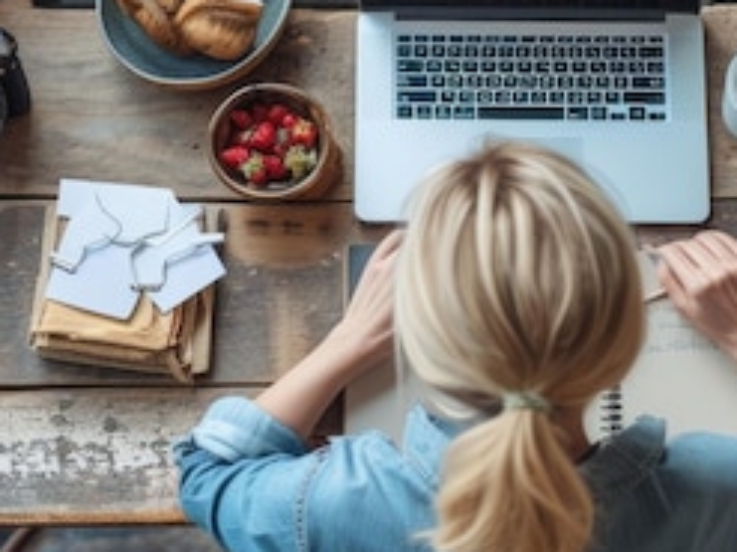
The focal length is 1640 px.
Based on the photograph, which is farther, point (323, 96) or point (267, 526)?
point (323, 96)

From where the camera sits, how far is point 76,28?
6.11 ft

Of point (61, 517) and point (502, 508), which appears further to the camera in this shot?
point (61, 517)

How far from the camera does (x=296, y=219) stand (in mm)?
1775

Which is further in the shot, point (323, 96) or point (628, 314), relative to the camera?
point (323, 96)

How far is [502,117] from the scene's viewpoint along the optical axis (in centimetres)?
177

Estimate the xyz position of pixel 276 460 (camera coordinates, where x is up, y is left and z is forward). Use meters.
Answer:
(-0.18, 0.09, 1.61)

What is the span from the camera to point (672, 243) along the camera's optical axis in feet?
5.67

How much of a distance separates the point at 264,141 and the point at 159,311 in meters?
0.21

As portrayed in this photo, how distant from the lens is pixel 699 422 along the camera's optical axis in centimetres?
167

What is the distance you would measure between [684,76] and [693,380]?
13.4 inches

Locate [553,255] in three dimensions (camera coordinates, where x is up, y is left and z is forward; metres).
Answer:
(0.02, -0.14, 1.23)

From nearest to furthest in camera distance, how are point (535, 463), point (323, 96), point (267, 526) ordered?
point (535, 463), point (267, 526), point (323, 96)

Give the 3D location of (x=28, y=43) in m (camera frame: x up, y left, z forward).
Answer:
(0.26, 0.38, 1.86)

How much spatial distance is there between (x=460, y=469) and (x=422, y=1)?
2.34 ft

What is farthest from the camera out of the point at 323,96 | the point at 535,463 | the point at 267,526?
the point at 323,96

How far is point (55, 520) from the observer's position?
1.72 metres

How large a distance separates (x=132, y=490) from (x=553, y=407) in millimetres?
615

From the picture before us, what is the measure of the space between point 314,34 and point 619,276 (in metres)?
0.69

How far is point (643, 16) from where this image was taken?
178cm

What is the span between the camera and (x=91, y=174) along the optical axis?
71.3 inches

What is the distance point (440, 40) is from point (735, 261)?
41 cm

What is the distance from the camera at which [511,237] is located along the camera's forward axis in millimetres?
1228
